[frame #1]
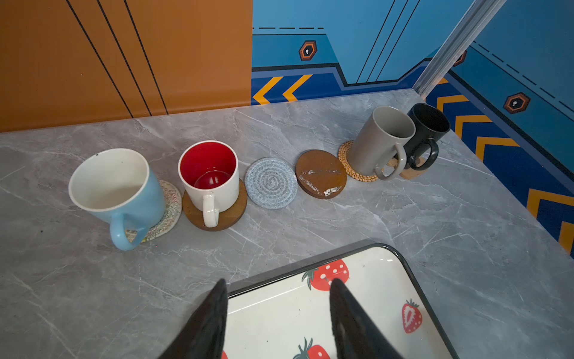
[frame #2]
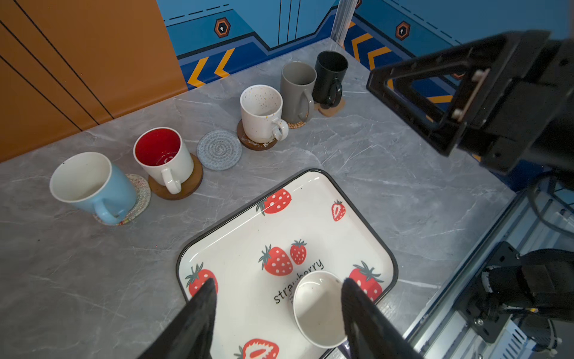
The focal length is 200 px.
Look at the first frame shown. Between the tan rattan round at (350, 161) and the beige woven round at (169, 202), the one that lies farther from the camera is the tan rattan round.
